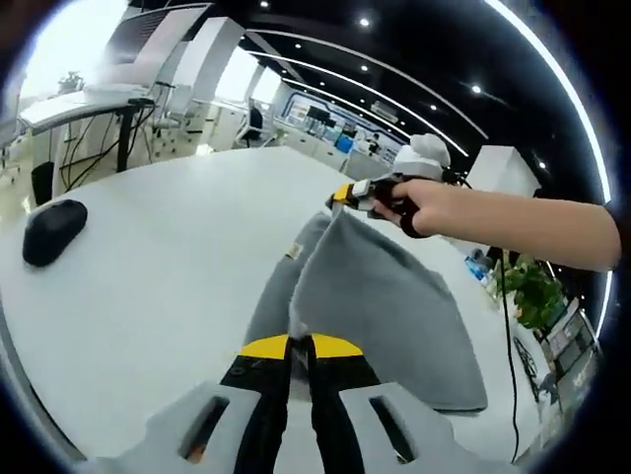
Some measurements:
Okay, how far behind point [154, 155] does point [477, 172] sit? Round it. about 96 centimetres
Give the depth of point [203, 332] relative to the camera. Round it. about 14 centimetres
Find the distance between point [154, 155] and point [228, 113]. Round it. about 142 centimetres
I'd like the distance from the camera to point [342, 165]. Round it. about 238 centimetres
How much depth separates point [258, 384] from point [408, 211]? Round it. about 18 centimetres
